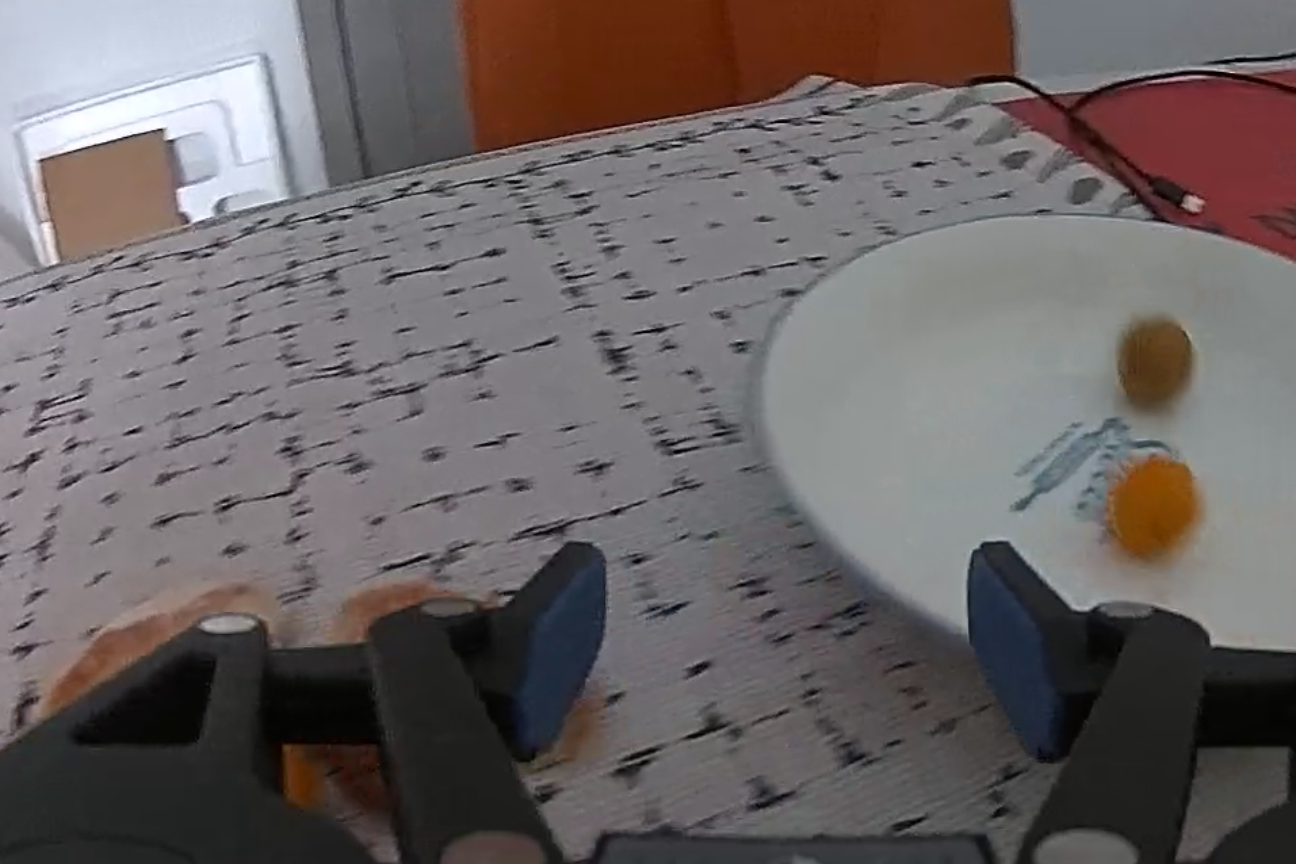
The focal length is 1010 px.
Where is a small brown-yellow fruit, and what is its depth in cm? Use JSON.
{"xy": [1151, 352], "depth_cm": 29.2}
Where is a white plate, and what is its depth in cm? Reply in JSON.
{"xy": [940, 406], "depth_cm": 29.4}
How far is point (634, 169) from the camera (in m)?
0.470
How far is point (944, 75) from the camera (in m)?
0.819
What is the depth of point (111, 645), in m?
0.197
